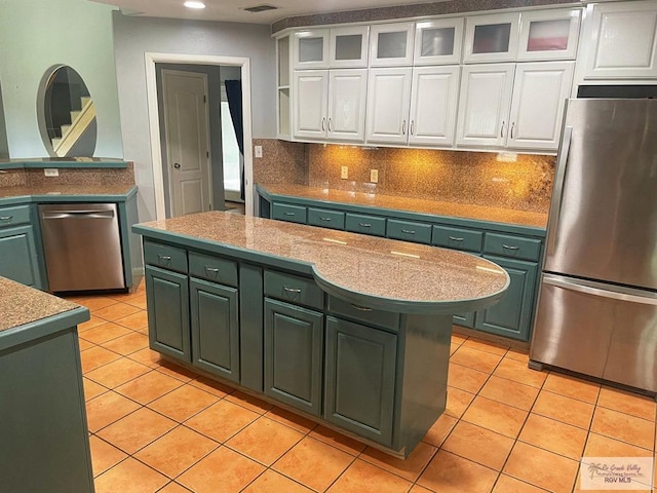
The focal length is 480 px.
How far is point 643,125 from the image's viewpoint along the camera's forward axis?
8.27 ft

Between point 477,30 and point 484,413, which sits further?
point 477,30

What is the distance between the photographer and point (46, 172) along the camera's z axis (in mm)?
4418

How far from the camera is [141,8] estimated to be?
3.89 m

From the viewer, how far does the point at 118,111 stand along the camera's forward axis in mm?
4965

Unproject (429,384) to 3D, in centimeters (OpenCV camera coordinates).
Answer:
(48, 65, 227)

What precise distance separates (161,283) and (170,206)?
3319mm

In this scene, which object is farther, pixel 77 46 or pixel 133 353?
pixel 77 46

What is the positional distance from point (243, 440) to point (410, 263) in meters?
1.18

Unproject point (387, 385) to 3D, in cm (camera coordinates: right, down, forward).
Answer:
(25, 60, 206)

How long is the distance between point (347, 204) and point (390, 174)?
0.70m

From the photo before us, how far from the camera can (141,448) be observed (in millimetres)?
2273

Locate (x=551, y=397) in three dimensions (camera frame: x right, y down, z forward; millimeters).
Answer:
(1306, 885, 2803)

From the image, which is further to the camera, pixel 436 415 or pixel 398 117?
pixel 398 117

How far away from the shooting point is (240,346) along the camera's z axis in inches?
102

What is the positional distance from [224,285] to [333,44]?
2.52 meters

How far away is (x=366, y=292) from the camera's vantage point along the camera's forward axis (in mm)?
1821

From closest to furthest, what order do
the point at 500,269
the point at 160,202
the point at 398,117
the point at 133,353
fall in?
the point at 500,269, the point at 133,353, the point at 398,117, the point at 160,202

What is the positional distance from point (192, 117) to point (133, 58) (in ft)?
5.95

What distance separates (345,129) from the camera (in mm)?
4180

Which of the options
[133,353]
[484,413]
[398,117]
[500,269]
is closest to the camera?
[500,269]

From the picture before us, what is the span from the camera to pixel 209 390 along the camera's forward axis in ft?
9.12

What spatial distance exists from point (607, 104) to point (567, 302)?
116cm
